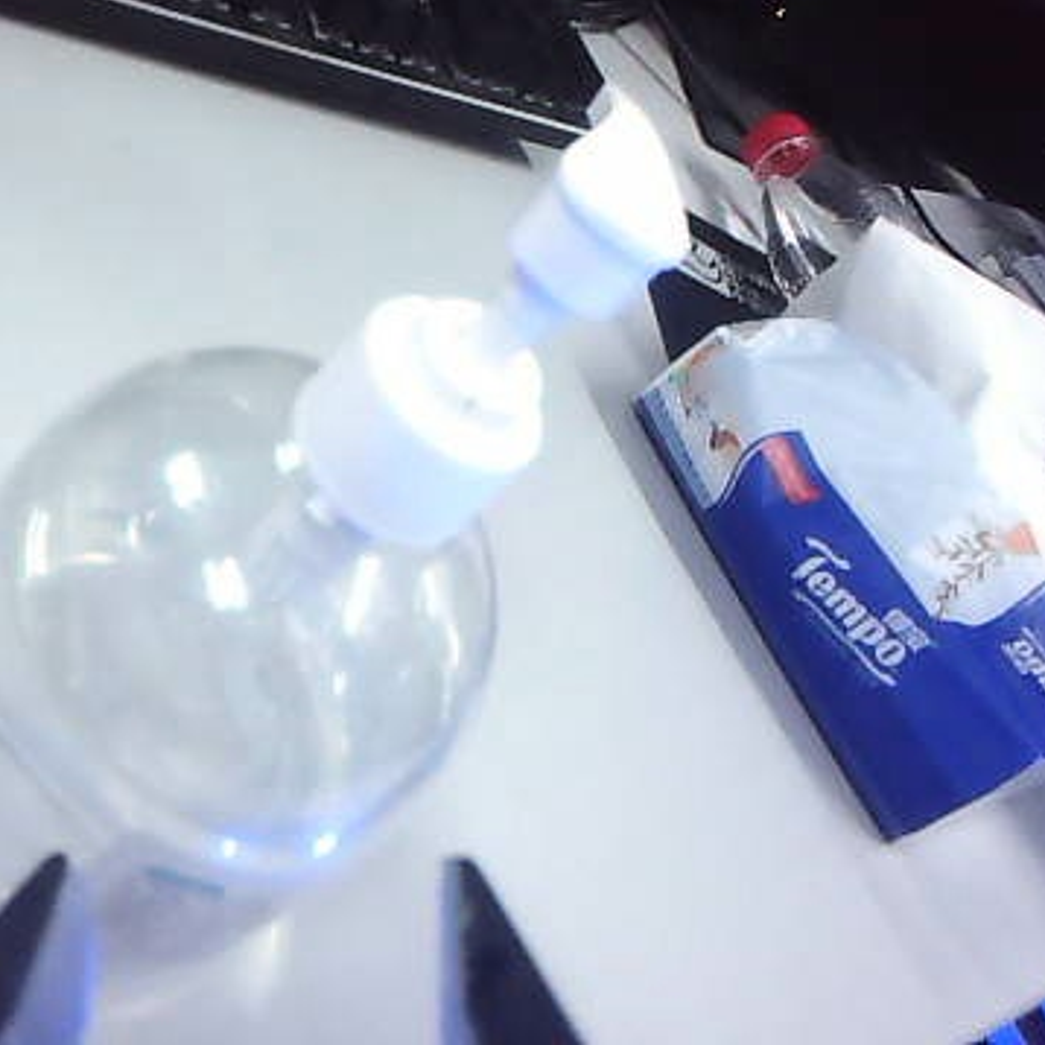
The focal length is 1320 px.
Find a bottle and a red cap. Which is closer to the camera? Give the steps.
Bottle: at (205, 637), depth ≈ 18.1 cm
Red cap: at (783, 141), depth ≈ 60.4 cm
Comparison: 18.1 < 60.4
Answer: bottle
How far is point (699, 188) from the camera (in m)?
0.622
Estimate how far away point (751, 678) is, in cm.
39.8
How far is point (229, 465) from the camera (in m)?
0.188
